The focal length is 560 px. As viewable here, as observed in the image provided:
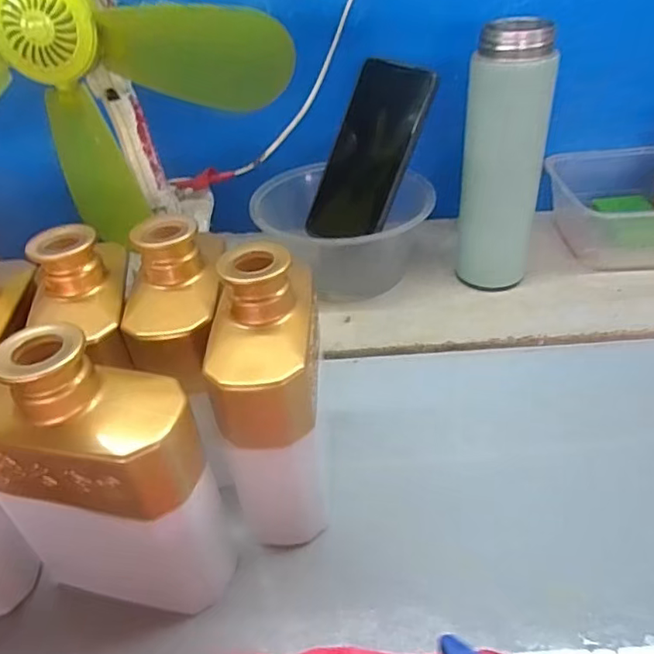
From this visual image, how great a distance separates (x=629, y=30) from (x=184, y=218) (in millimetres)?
463

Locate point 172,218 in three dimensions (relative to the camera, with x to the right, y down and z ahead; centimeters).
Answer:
(-8.9, -6.3, 32.2)

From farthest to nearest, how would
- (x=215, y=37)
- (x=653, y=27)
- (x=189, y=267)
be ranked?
(x=653, y=27) → (x=215, y=37) → (x=189, y=267)

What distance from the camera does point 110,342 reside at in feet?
1.000

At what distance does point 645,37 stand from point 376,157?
0.938 ft

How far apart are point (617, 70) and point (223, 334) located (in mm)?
485

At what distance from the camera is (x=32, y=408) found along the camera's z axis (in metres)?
0.239

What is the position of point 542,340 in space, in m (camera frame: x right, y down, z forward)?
(0.177, 0.011, 0.459)

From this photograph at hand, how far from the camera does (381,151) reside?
47.7 centimetres

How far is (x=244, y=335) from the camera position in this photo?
287 millimetres

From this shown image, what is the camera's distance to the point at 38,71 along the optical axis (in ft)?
1.231

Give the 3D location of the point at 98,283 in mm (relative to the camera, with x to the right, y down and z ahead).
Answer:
(-135, -26, 330)

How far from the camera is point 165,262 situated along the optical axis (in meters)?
0.318

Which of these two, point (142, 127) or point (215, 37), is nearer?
point (215, 37)

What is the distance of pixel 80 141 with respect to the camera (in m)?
0.411

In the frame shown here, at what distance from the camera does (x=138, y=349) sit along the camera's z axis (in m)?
0.310

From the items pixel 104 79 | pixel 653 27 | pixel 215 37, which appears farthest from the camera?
pixel 653 27

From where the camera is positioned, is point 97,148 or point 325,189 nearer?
point 97,148

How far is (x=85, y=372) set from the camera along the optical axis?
24.9 centimetres

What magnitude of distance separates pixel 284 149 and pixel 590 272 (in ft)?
1.005

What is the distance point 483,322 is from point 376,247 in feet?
0.379

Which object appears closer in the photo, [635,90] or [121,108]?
[121,108]

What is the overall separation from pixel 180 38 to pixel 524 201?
0.958 feet
